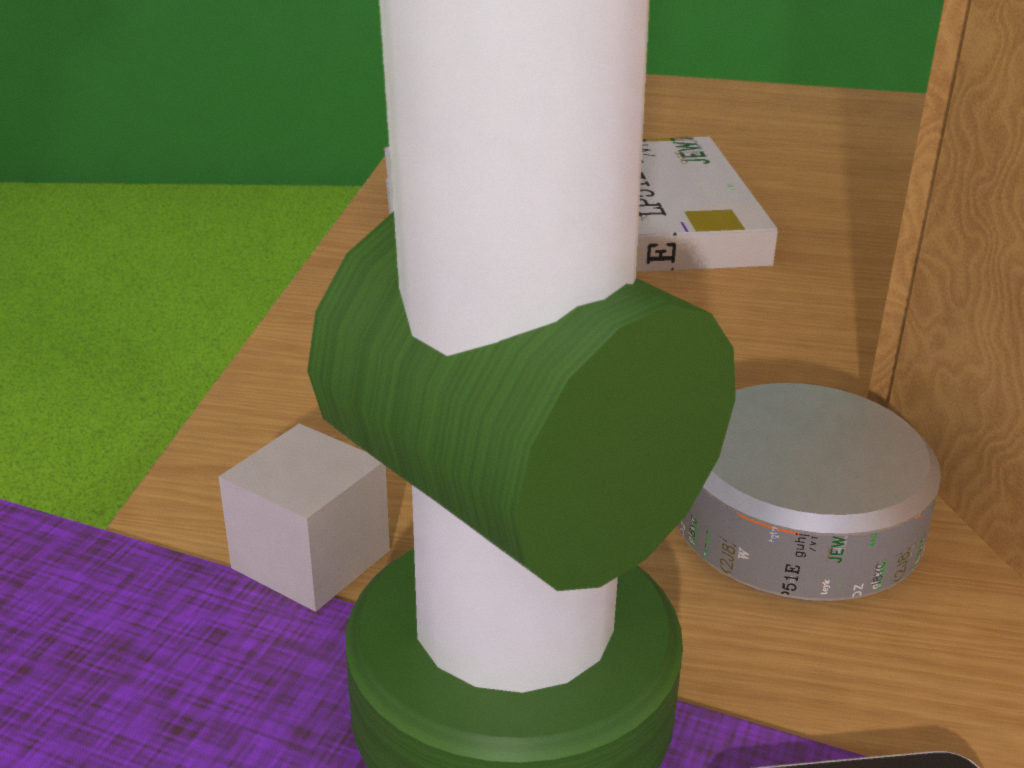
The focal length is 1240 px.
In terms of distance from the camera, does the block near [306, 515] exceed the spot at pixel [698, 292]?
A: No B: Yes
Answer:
A: No
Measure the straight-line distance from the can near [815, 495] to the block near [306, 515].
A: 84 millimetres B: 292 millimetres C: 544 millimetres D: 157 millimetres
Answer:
D: 157 millimetres
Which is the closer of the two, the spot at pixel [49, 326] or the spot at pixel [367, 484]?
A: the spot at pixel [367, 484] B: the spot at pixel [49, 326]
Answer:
A: the spot at pixel [367, 484]
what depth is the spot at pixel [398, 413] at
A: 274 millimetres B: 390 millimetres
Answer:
A: 274 millimetres
